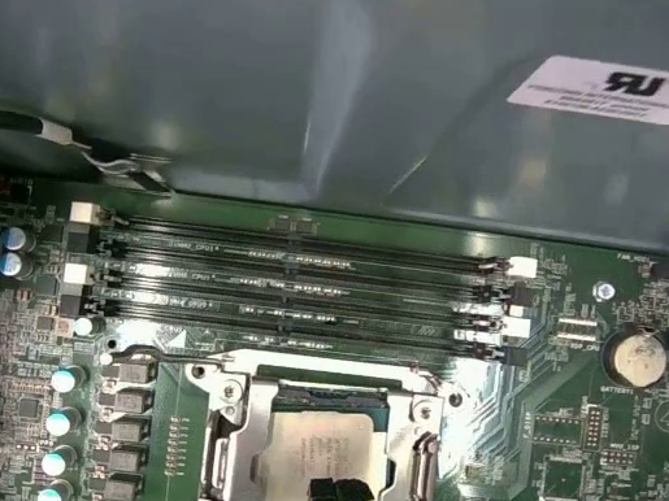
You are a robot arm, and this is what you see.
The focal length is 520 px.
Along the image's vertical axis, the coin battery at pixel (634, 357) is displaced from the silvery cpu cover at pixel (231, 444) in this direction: up.
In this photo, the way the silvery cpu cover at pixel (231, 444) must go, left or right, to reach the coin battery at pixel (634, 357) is right.
